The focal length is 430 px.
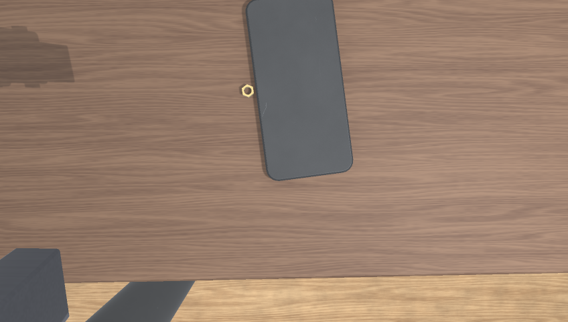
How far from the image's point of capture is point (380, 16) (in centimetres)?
38.0

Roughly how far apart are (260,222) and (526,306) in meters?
1.248

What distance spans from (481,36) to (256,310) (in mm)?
1078

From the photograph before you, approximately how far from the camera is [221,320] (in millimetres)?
1269

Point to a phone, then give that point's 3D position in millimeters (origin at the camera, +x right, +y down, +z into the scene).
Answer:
(299, 88), at (13, -63, 370)

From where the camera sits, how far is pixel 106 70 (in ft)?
1.224

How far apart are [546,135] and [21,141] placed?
0.464m

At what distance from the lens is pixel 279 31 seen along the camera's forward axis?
0.369 m

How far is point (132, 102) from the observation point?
37.4 centimetres

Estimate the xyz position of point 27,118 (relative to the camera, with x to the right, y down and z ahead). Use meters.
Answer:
(-0.222, -0.037, 0.371)

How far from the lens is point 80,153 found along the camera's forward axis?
37.3 cm

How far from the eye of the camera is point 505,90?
1.258 ft

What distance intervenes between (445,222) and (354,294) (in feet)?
3.156

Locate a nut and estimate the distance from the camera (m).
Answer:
(248, 86), 0.372 m

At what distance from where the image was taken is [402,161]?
0.381m

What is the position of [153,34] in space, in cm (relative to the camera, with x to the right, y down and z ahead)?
(-11.4, -11.0, 37.4)
